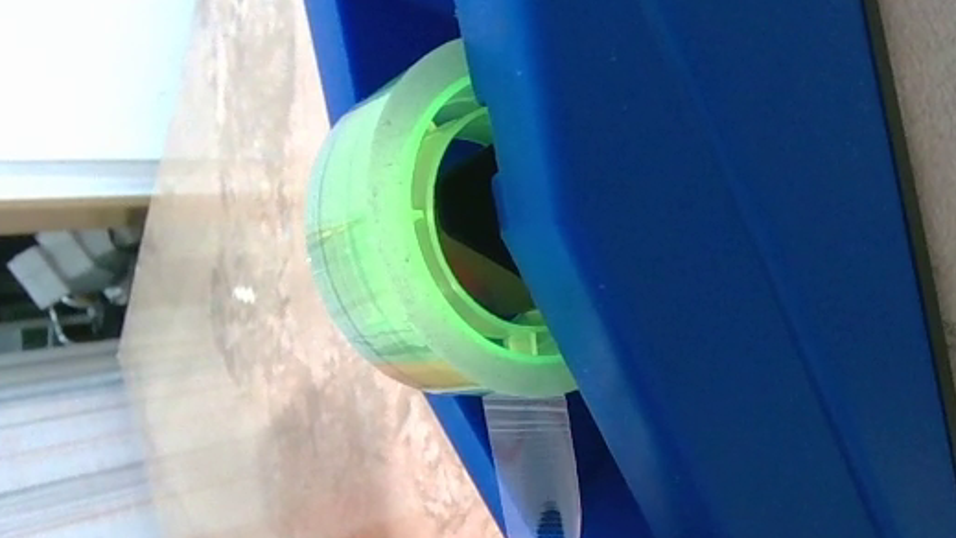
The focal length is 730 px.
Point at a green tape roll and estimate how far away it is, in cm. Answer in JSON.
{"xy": [422, 251], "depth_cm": 7.9}
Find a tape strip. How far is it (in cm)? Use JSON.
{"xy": [536, 481], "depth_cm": 10.4}
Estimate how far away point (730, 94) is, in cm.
8.6
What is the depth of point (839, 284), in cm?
9.4
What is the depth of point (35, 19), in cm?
44.0
